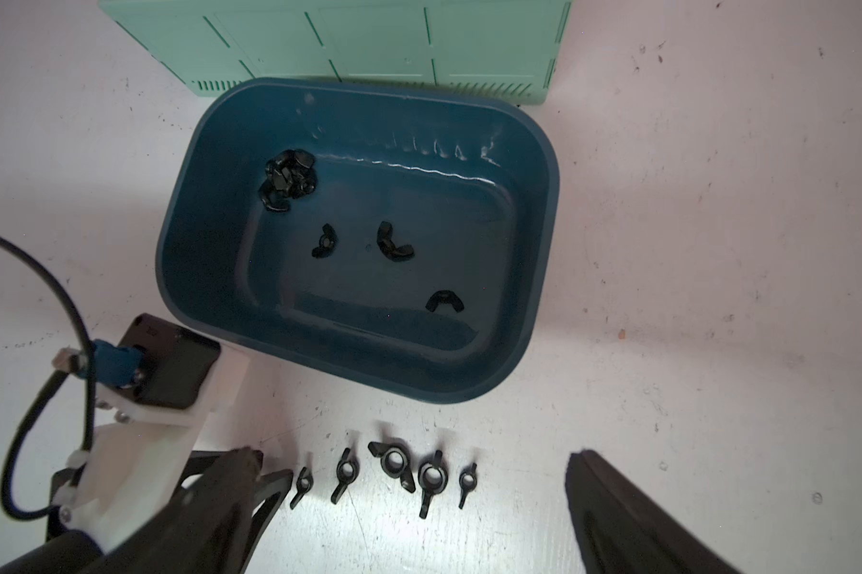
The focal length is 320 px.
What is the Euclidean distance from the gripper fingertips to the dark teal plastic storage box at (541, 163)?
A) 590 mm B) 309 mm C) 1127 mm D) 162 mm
D) 162 mm
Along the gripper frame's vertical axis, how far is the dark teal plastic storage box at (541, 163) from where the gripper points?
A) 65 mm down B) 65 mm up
B) 65 mm up
